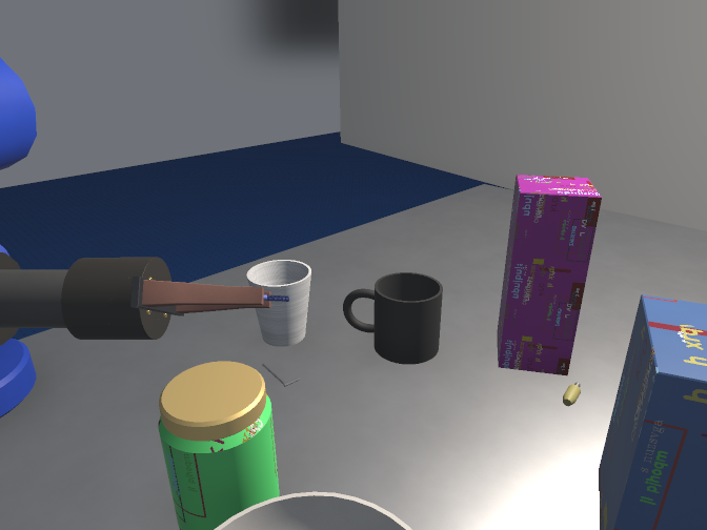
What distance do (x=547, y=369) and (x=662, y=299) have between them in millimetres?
210

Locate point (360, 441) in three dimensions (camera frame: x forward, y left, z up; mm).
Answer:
(453, -6, -155)

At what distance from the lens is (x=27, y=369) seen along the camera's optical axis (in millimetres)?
514

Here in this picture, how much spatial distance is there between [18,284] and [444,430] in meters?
0.376

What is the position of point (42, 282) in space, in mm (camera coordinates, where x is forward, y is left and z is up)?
(410, 246, -14)

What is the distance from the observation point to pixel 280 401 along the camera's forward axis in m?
0.504

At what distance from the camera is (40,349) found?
23.30 inches

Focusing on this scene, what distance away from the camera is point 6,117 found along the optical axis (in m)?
0.410

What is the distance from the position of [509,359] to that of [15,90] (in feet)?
1.693

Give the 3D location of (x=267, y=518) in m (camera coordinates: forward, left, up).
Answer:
(0.323, 0.053, -0.159)

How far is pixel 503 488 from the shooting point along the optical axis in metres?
0.404

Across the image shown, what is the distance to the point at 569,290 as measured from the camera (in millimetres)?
499

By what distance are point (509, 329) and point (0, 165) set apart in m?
0.489

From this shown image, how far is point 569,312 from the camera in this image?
0.508 metres

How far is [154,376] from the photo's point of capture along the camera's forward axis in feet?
1.778

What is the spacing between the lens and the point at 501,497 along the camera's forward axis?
396 mm
